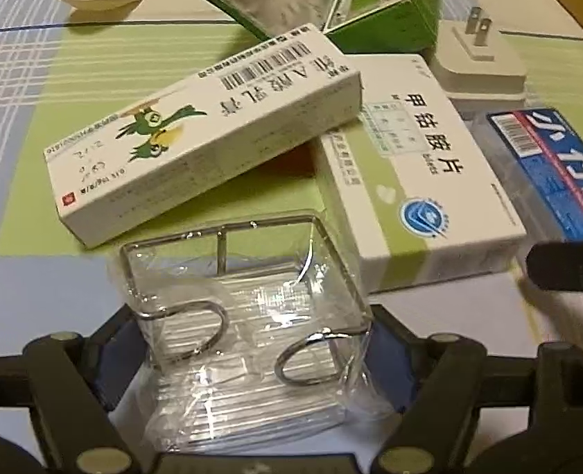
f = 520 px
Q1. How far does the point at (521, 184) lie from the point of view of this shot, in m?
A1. 0.202m

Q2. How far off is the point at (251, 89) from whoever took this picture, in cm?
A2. 19.3cm

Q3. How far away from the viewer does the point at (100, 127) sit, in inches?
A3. 7.6in

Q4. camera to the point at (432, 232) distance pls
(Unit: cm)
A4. 18.7cm

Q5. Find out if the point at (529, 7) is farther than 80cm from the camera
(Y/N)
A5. N

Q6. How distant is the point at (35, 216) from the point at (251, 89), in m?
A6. 0.108m

